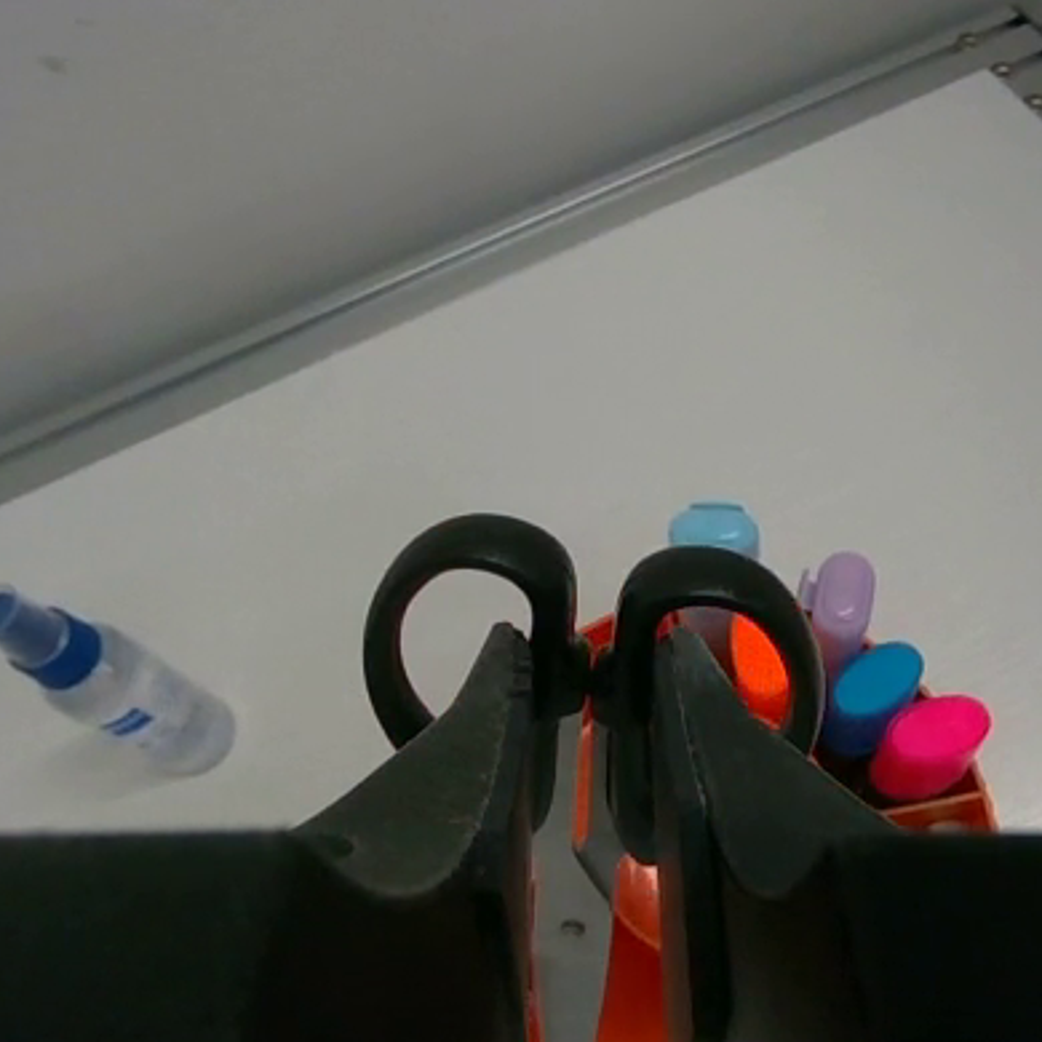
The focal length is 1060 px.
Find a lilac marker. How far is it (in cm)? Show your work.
Pixel: (832, 597)
Endpoints: (827, 559), (859, 650)
Apparent size = sqrt((859 - 827)^2 + (650 - 559)^2) = 96 px
Actual size: about 2.3 cm
Depth = focal length * actual size / apparent size = 1060 * 2.3 / 96 = 25.4 cm
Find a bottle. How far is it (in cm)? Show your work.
Pixel: (92, 669)
Endpoints: (75, 716), (124, 634)
Apparent size = sqrt((124 - 75)^2 + (716 - 634)^2) = 96 px
Actual size: about 3.1 cm
Depth = focal length * actual size / apparent size = 1060 * 3.1 / 96 = 34.2 cm
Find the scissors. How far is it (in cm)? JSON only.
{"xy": [594, 818], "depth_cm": 14.6}
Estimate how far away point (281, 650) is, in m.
0.43
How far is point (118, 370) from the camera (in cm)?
53.1
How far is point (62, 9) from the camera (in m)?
0.40
